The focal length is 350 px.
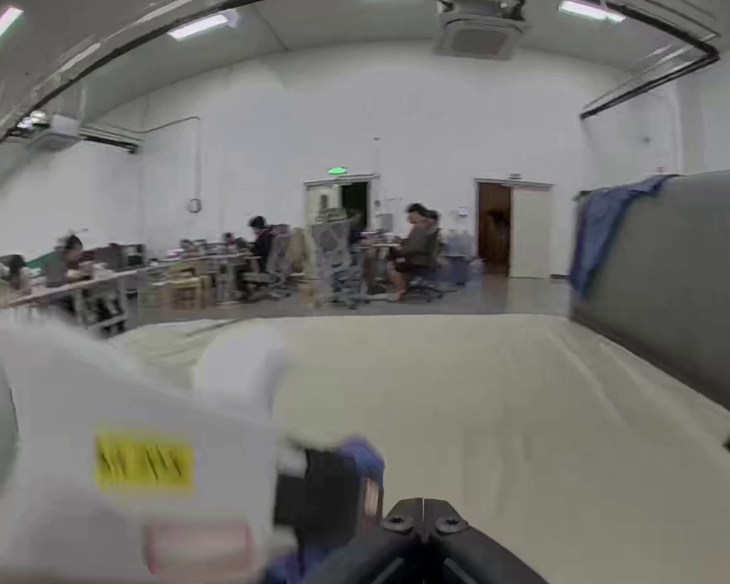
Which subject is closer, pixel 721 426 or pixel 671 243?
pixel 721 426

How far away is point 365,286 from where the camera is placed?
4.652 meters

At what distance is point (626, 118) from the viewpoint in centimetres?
587.7

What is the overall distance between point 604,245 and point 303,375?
0.983 m

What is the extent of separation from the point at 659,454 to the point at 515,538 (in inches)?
11.54

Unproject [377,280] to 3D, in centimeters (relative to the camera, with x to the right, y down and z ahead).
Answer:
(16.8, -15.3, 465.8)

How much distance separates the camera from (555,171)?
21.048 feet

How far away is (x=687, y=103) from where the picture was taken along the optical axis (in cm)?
443.6

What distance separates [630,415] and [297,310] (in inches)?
156.86

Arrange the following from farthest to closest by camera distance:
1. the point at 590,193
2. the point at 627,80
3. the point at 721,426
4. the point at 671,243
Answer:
the point at 627,80 > the point at 590,193 > the point at 671,243 > the point at 721,426

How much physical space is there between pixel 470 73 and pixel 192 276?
6557 millimetres

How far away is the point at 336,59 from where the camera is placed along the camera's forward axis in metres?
6.648

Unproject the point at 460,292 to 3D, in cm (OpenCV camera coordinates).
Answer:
(146.6, -1.3, 524.6)

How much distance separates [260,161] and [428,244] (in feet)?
15.535

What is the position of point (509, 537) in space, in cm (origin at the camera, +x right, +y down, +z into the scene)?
(14.5, 25.5, 28.0)

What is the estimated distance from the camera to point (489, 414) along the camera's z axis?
0.553 metres

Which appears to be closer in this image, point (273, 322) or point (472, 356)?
point (472, 356)

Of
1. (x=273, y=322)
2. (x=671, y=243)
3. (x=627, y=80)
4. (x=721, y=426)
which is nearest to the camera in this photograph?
(x=721, y=426)

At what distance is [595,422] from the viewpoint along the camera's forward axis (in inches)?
18.70

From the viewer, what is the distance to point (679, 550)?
18.5 cm

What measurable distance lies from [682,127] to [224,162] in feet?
31.689

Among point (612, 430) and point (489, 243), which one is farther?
point (489, 243)

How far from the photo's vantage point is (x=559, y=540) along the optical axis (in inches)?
10.18
